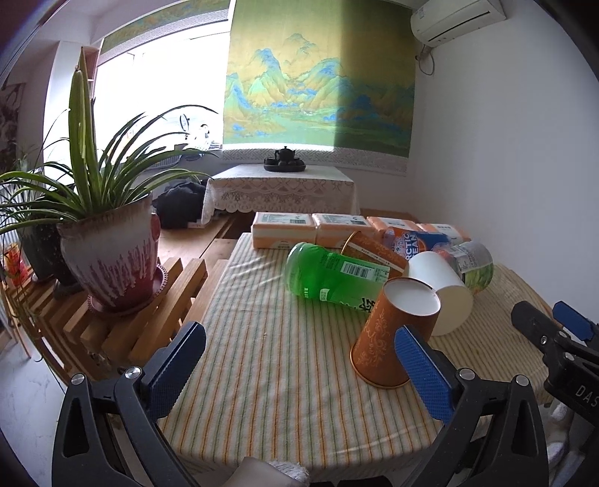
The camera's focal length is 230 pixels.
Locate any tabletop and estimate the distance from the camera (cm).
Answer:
281,360, 20 centimetres
